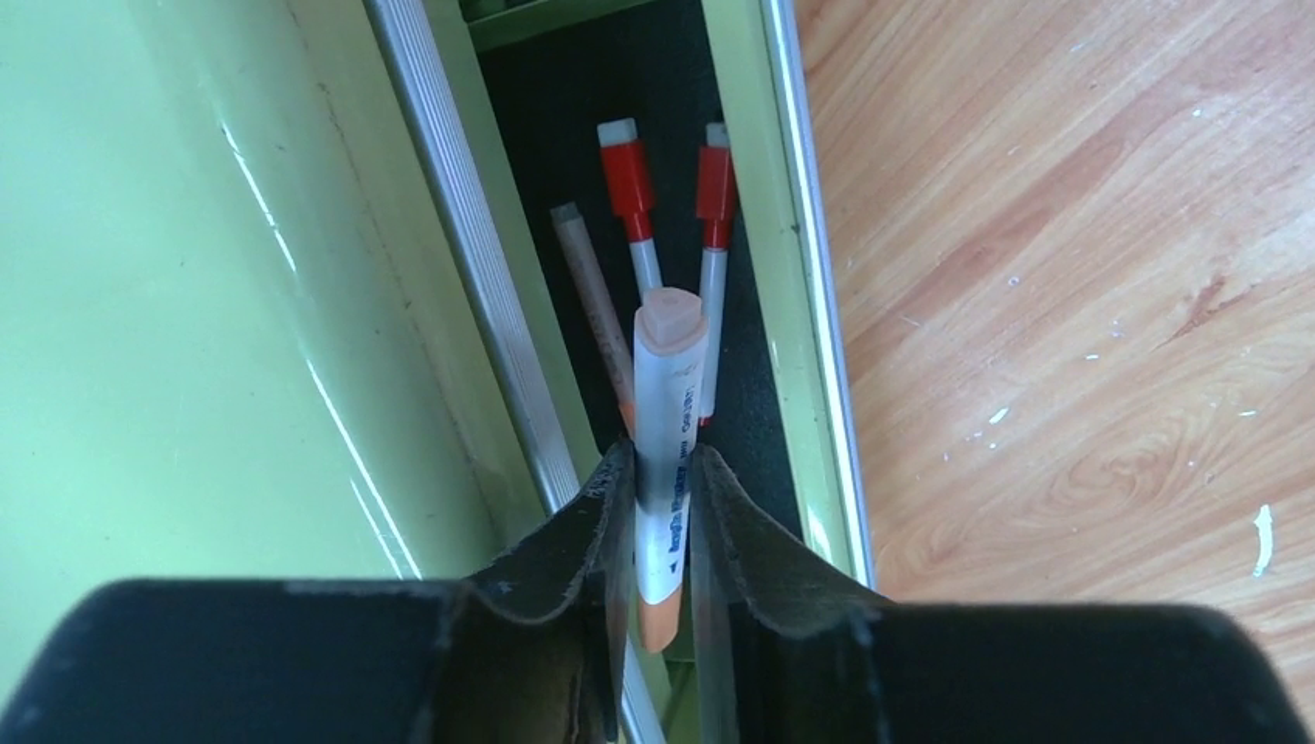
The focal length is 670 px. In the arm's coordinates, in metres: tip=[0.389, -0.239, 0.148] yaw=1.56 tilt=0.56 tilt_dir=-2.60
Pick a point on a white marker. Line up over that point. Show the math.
White marker: pixel (669, 318)
Going straight down, the gripper lands at: (663, 456)
Error right in the picture ≈ 0.008 m
Error up in the picture ≈ 0.040 m
Picture right, in the arm's axes = (cos(yaw), sin(yaw)) = (cos(1.56), sin(1.56)) = (0.011, 1.000)
Picture up, in the arm's axes = (-sin(yaw), cos(yaw)) = (-1.000, 0.011)
Move = error right × picture right + error up × picture up = 0.008 × (0.011, 1.000) + 0.040 × (-1.000, 0.011) = (-0.040, 0.008) m
New position = tip + move = (0.389, -0.239) + (-0.040, 0.008) = (0.349, -0.231) m
Distance to move = √((-0.040)² + 0.008²) = 0.041 m
Lined up already (within 0.02 m)? 0.041 ≥ 0.02, so no
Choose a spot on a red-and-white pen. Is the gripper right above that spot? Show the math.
Red-and-white pen: pixel (714, 205)
Going straight down, the gripper lands at: (663, 456)
Error right in the picture ≈ -0.016 m, ignoring height (the point only appears right of the landing spot because of the viewpoint)
Error up in the picture ≈ 0.038 m
Picture right, in the arm's axes = (cos(yaw), sin(yaw)) = (cos(1.56), sin(1.56)) = (0.011, 1.000)
Picture up, in the arm's axes = (-sin(yaw), cos(yaw)) = (-1.000, 0.011)
Move = error right × picture right + error up × picture up = -0.016 × (0.011, 1.000) + 0.038 × (-1.000, 0.011) = (-0.038, -0.016) m
New position = tip + move = (0.389, -0.239) + (-0.038, -0.016) = (0.351, -0.255) m
Distance to move = √((-0.038)² + (-0.016)²) = 0.041 m
Lined up (within 0.02 m)? 0.041 ≥ 0.02, so no
